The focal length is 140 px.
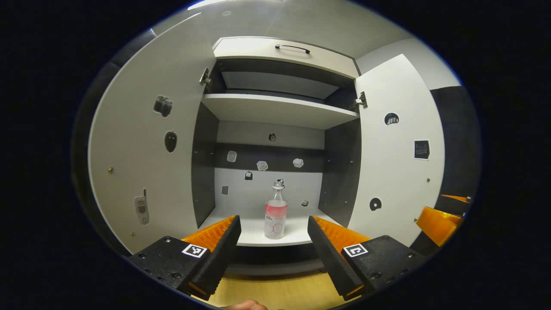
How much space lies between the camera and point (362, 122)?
0.347 metres

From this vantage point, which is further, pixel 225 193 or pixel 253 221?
pixel 225 193

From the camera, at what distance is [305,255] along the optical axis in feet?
1.361

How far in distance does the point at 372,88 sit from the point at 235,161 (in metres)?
0.581

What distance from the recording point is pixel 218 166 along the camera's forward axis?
542mm

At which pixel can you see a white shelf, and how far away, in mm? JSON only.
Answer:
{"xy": [275, 110], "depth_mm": 416}

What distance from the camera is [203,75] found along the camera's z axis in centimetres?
25.7

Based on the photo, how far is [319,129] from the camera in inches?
23.11

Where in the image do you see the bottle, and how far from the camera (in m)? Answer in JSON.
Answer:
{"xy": [275, 211], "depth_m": 0.330}

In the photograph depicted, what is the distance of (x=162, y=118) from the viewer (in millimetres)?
154

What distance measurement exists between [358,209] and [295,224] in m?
0.225

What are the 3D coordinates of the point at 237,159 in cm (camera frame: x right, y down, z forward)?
(-15.2, 1.1, 54.9)

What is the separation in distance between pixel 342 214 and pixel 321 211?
0.155m

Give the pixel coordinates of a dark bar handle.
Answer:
(293,47)

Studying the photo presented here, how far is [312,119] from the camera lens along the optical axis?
0.472 meters

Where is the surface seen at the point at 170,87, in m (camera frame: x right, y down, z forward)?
(-0.172, -0.130, 0.147)

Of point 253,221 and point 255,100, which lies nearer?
point 255,100

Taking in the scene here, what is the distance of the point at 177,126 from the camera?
20.7 centimetres

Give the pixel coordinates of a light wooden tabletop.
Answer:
(280,293)

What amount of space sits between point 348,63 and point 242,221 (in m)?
0.763

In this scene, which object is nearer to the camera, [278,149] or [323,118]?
[323,118]
